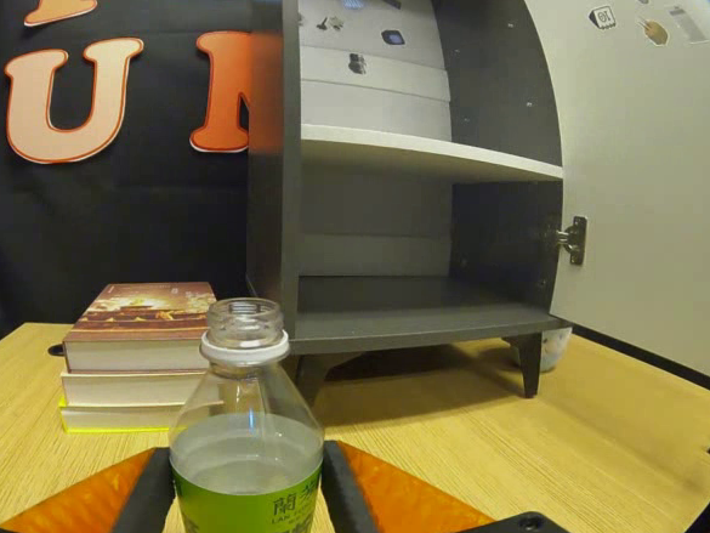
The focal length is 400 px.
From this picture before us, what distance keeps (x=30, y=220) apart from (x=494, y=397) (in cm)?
92.6

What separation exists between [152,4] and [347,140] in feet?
2.388

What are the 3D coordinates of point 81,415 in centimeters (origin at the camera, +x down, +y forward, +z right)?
(18.5, 30.7, -27.8)

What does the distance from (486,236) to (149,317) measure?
1.688 feet

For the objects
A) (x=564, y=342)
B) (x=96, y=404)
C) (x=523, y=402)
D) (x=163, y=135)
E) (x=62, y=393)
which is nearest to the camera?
(x=96, y=404)

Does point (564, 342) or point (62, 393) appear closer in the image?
point (62, 393)

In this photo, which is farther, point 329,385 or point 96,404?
point 329,385

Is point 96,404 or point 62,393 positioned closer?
point 96,404

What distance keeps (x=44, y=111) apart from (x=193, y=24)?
0.386m

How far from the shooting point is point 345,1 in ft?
1.951

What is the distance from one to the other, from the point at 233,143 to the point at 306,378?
0.525 meters

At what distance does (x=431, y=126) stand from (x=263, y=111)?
350 mm

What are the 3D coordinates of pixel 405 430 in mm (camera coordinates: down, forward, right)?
(213, 418, 71)

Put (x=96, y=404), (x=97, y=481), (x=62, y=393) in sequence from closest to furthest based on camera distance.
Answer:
(x=97, y=481)
(x=96, y=404)
(x=62, y=393)

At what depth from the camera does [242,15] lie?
66.1 centimetres

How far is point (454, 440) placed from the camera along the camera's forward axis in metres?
0.399

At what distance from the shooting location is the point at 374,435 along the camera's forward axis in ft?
1.322

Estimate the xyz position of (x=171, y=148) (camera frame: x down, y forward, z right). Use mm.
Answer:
(-266, 657, -340)

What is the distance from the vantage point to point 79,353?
308 millimetres

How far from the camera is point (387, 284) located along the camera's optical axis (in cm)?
58.4

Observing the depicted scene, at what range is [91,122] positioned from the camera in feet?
1.948

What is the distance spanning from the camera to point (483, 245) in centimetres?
61.8

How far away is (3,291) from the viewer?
0.599 metres
